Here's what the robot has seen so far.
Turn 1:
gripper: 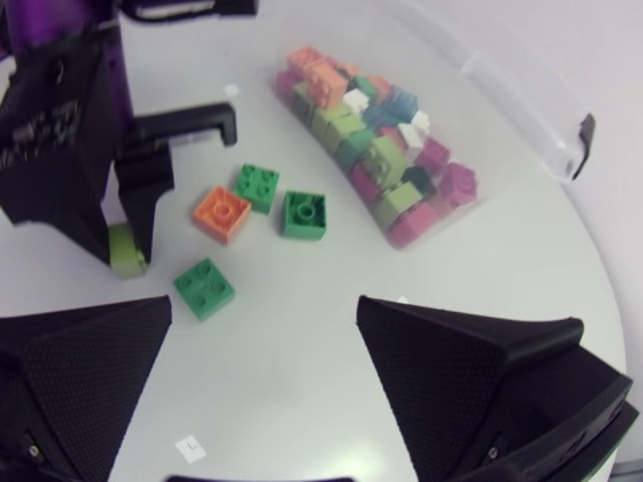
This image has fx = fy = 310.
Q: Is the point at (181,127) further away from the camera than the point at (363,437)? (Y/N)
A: N
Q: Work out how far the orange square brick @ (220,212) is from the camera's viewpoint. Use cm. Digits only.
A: 22.1
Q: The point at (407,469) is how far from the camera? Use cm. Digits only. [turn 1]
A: 19.1
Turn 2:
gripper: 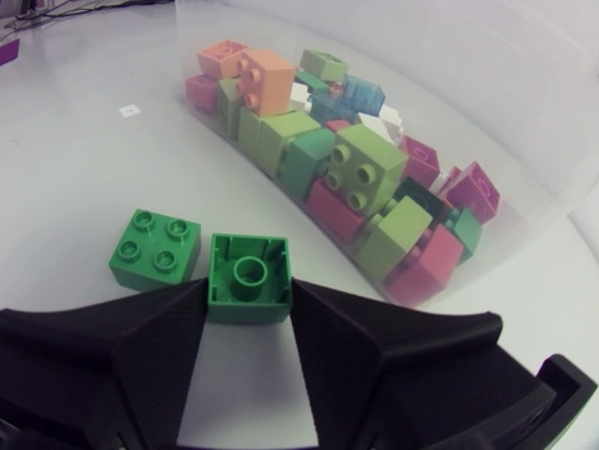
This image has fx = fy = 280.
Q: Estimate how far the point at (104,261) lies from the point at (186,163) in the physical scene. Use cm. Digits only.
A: 8.2
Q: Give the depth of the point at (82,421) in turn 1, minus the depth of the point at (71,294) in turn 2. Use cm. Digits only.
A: -5.1
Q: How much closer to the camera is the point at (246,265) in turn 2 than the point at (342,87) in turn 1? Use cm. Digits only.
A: 10.9
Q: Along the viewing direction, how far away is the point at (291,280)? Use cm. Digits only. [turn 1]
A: 23.1
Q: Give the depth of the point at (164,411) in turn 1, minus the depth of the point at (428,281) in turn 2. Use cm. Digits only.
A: 4.8
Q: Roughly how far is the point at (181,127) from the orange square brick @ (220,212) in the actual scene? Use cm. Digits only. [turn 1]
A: 9.3
